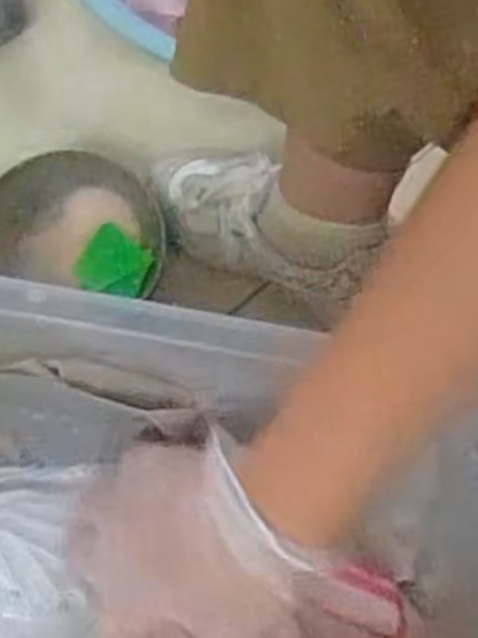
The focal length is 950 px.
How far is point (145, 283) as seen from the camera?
2.404 feet

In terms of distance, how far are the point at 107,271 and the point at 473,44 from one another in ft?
1.086

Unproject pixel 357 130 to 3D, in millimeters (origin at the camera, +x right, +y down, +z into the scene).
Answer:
(66, -105, 536)

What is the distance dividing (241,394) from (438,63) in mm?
204

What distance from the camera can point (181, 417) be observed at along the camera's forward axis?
1.657 ft

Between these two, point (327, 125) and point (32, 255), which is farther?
point (32, 255)

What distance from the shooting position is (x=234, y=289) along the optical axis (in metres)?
0.750

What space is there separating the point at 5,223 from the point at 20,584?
1.018 feet

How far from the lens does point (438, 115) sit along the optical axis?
537 millimetres

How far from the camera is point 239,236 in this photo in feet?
2.247

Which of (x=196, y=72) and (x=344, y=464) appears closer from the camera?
(x=344, y=464)

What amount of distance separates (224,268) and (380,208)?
0.164 m

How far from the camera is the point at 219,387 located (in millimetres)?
523

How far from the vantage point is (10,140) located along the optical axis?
0.782 metres

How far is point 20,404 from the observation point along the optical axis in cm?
50.8

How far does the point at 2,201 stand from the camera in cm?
70.1

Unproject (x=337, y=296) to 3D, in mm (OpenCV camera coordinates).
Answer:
(67, -16, 668)

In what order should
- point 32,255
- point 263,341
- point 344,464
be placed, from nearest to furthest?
point 344,464 < point 263,341 < point 32,255

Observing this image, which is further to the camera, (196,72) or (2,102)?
(2,102)

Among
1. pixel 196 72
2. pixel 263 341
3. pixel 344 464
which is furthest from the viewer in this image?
pixel 196 72

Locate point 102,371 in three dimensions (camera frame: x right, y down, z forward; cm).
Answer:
(-7.4, 2.8, 51.2)

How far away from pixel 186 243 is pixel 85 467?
0.869 feet

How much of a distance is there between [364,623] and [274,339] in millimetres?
162
